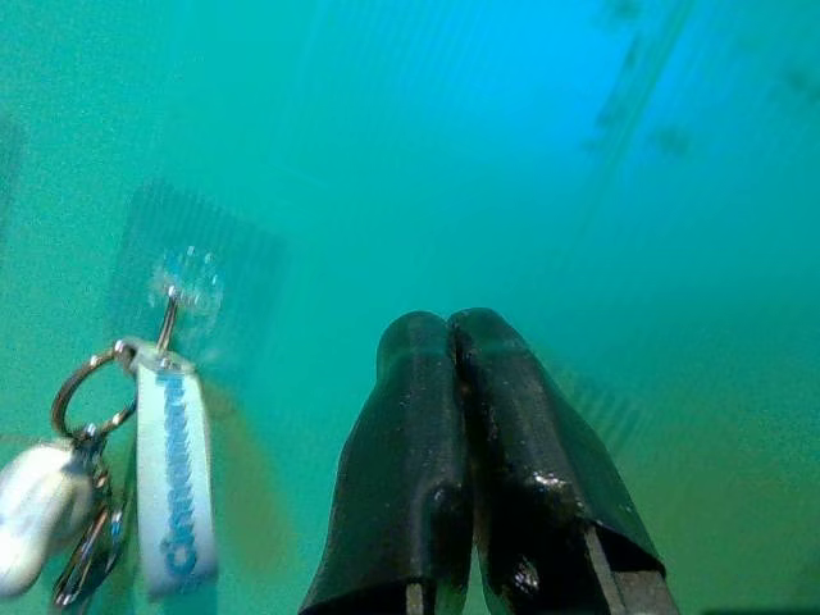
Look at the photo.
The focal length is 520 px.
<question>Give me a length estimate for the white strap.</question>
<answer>I'd say 5.3 centimeters.</answer>
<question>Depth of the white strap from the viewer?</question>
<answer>Roughly 11.0 centimeters.</answer>
